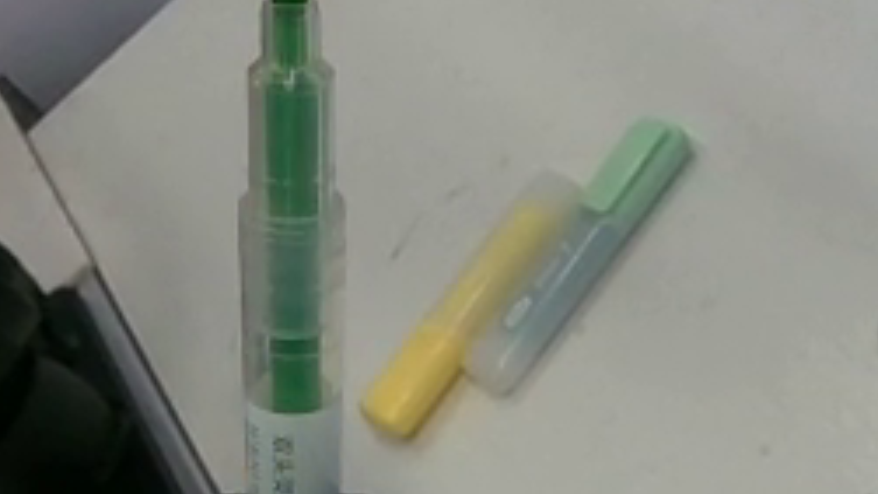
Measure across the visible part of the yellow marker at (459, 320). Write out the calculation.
Real size ≈ 11.8 cm
Endpoints: (379, 428), (566, 179)
Apparent size = sqrt((566 - 379)^2 + (428 - 179)^2) = 311 px
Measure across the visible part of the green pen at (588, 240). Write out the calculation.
Real size ≈ 11.7 cm
Endpoints: (481, 387), (671, 127)
Apparent size = sqrt((671 - 481)^2 + (387 - 127)^2) = 322 px
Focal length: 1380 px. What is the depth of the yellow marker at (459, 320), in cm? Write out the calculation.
Distance = focal length * real size / apparent size = 1380 * 11.8 / 311 = 52.4 cm
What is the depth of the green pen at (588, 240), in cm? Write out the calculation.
Distance = focal length * real size / apparent size = 1380 * 11.7 / 322 = 50.1 cm
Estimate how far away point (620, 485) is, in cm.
45.3
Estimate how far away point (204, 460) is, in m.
0.562
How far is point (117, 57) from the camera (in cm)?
74.8
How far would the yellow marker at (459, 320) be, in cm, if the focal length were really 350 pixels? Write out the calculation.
Distance = focal length * real size / apparent size = 350 * 11.8 / 311 = 13.3 cm
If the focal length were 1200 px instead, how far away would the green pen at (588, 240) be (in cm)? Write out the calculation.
Distance = focal length * real size / apparent size = 1200 * 11.7 / 322 = 43.6 cm
